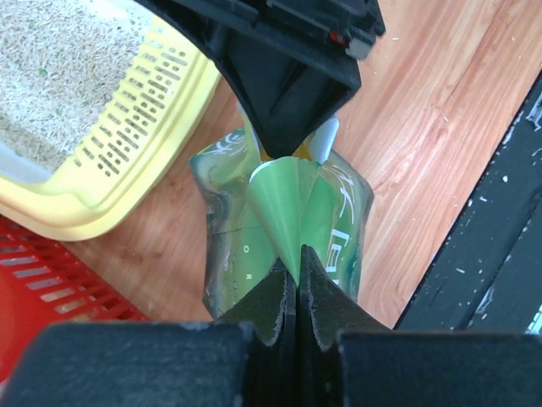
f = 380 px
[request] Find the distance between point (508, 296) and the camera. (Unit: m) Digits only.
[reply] 0.367
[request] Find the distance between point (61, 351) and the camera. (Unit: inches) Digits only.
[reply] 1.3
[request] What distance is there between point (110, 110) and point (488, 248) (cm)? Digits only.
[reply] 38.6
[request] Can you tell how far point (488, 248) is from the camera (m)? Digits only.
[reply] 0.371
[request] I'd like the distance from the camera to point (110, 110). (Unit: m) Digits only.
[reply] 0.331
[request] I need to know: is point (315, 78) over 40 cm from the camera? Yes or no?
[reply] no
